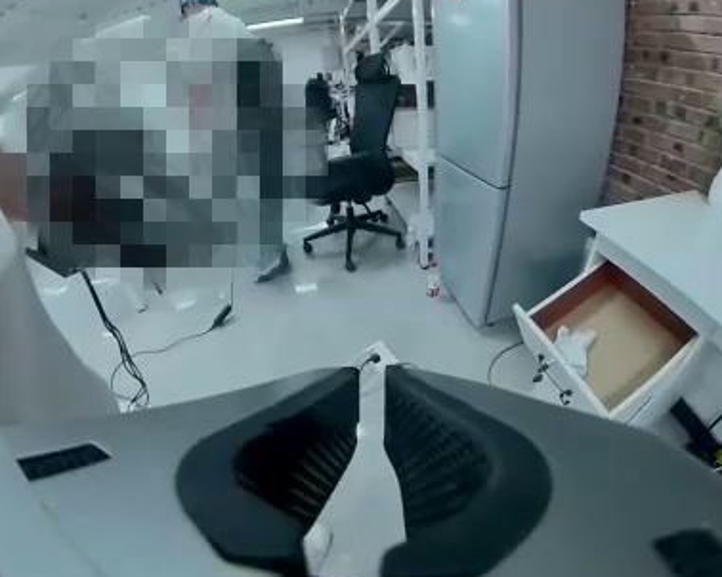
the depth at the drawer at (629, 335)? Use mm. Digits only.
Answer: 579
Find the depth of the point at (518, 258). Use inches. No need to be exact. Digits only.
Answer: 43
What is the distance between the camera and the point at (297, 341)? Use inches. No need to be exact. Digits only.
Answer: 55
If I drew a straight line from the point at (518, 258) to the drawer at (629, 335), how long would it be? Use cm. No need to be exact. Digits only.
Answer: 57
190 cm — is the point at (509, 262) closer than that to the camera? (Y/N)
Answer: Y
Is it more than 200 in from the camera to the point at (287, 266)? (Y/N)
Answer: N
